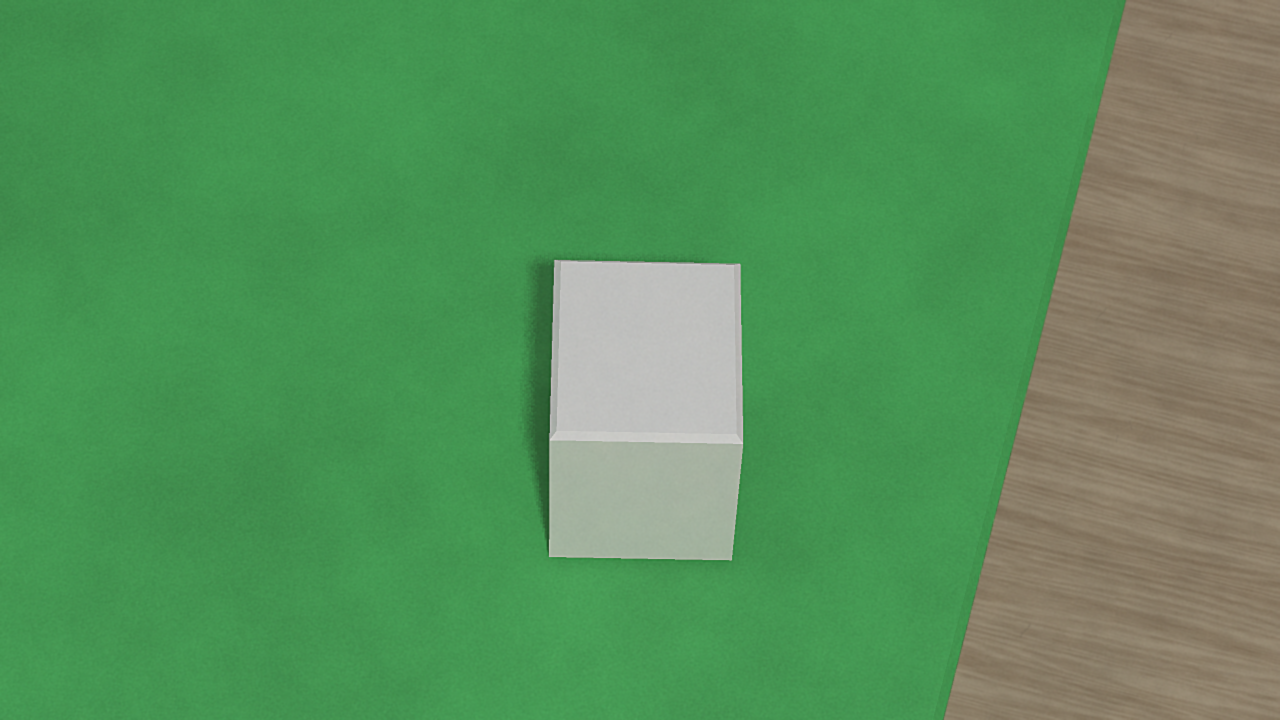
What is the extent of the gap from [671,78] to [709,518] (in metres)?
0.140

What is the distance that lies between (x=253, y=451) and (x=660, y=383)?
0.103 metres

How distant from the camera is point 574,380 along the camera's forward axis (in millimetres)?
632

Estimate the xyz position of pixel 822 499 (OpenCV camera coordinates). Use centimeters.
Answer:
(4.1, 3.1, 67.6)

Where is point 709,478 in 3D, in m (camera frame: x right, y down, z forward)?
(0.015, 0.025, 0.637)

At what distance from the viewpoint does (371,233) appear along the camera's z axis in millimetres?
715

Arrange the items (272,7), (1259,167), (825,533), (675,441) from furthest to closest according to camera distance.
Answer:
(1259,167) → (272,7) → (825,533) → (675,441)

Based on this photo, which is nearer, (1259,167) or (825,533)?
(825,533)

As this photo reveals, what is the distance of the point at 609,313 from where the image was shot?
64.2 centimetres

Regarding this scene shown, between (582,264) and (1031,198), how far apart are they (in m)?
0.132

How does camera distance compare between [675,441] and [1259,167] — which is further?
[1259,167]

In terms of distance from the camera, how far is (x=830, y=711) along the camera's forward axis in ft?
2.117

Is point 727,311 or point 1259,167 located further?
point 1259,167

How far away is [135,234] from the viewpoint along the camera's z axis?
2.339ft

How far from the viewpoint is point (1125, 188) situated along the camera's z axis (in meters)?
1.626

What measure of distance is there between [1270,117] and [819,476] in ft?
3.401

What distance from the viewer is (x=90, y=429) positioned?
681 millimetres

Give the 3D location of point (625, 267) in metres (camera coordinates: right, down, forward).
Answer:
(-0.003, -0.020, 0.649)

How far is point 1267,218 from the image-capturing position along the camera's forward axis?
1.617m

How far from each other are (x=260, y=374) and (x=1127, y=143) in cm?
102.3

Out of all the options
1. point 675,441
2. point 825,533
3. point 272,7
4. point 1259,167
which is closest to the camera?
point 675,441

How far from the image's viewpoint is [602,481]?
2.094ft

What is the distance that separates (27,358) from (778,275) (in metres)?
0.175
